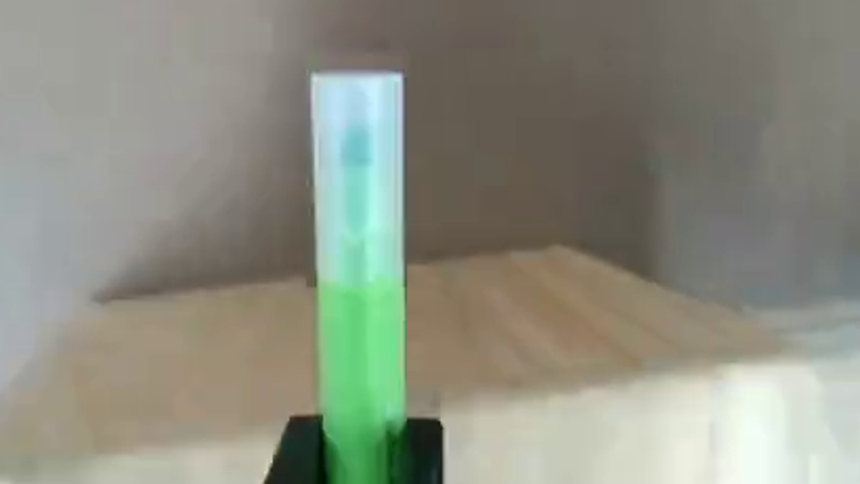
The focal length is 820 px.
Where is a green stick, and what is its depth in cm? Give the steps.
Pixel: (357, 290)
Edges: (317, 380), (403, 379)
Size in pixels = sqrt((403 - 317)^2 + (380 - 379)^2) = 86 px
Real size: about 1.5 cm
Distance from the camera = focal length * real size / size in pixels = 820 * 1.5 / 86 = 14.3 cm
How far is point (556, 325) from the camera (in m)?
0.301
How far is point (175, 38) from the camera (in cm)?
40.5
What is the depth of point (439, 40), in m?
0.429
